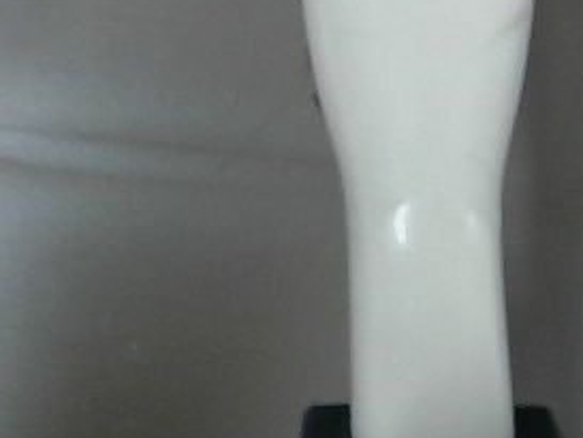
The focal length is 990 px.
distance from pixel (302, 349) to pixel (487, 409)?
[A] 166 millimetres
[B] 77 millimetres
[A]
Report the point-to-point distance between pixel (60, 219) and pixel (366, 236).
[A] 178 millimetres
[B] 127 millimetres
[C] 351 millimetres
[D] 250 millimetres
[A]
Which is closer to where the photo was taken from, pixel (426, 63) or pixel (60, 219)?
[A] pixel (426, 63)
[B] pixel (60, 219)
[A]
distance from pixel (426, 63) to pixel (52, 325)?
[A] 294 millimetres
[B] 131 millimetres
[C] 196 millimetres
[C]
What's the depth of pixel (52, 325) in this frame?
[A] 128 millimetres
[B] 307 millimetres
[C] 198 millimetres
[B]
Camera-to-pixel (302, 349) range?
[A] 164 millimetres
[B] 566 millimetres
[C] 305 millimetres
[C]
